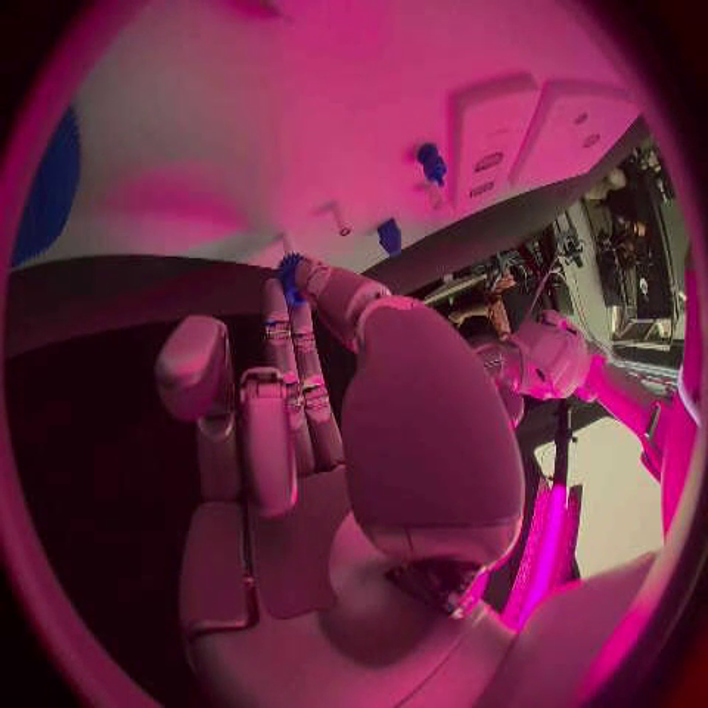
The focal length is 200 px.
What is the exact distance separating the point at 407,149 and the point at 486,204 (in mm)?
156

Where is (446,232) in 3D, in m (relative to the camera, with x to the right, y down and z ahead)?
(0.134, -0.132, 0.235)

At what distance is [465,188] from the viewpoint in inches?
5.08

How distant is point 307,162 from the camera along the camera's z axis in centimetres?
8.3

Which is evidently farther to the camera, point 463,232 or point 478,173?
point 463,232

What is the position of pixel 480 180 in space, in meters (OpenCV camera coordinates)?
(0.110, -0.115, 0.121)

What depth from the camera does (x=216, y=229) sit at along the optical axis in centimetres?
9.5

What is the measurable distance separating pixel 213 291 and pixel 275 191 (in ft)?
0.417

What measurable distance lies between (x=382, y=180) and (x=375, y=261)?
150 millimetres

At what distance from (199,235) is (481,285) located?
1650 millimetres

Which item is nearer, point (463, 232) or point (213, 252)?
point (213, 252)

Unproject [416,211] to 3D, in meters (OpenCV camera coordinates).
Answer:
(0.065, -0.108, 0.165)

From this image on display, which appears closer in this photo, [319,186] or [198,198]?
[198,198]

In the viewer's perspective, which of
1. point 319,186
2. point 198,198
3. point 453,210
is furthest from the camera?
point 453,210

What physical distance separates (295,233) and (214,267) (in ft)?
0.245

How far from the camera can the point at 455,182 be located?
0.123 metres

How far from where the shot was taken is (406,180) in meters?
0.120

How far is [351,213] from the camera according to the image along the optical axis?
140 millimetres

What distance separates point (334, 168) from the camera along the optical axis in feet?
0.305

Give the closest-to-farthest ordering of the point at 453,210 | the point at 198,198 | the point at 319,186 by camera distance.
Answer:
the point at 198,198 < the point at 319,186 < the point at 453,210

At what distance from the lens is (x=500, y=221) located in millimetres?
241

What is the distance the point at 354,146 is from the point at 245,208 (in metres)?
0.066

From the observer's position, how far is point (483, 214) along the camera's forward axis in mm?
204
